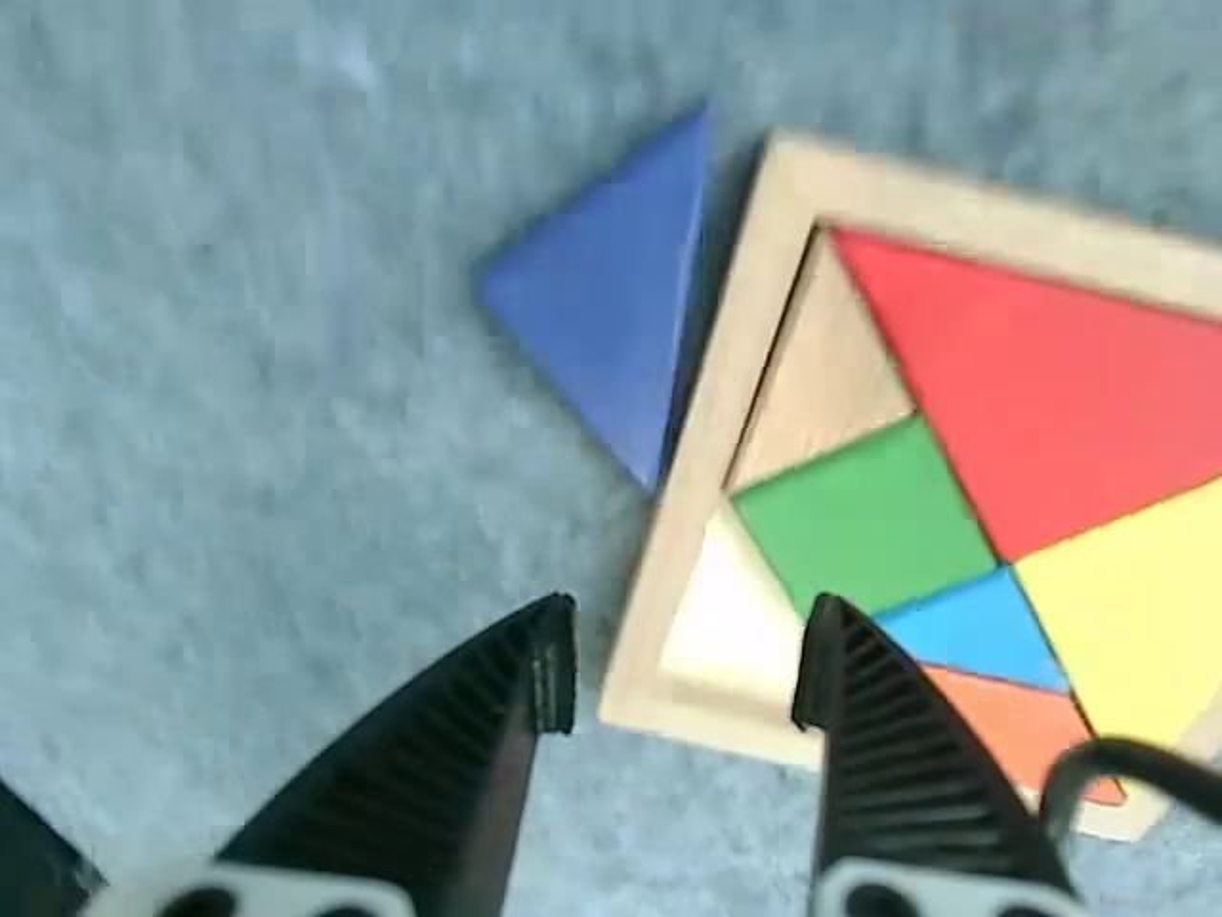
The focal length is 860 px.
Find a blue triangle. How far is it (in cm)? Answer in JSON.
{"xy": [602, 325], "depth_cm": 14.2}
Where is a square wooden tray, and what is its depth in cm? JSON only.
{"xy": [711, 430], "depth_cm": 14.9}
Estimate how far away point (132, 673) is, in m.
0.194
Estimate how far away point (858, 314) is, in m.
0.134
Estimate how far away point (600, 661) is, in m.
0.184
